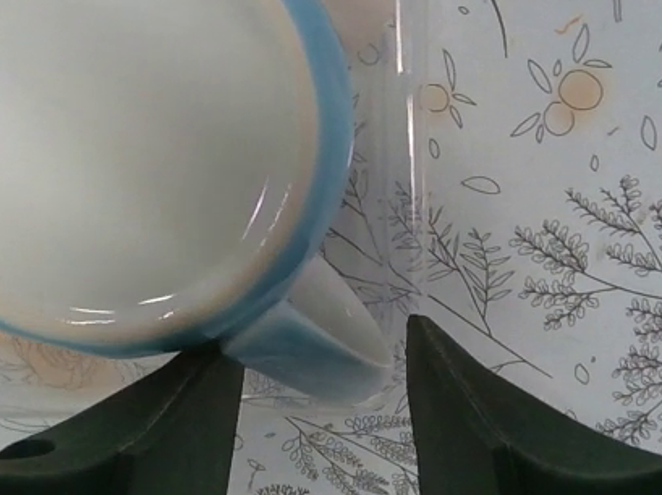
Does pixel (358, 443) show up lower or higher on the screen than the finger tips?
lower
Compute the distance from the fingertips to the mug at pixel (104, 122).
approximately 3 in
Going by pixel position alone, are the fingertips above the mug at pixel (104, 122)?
no
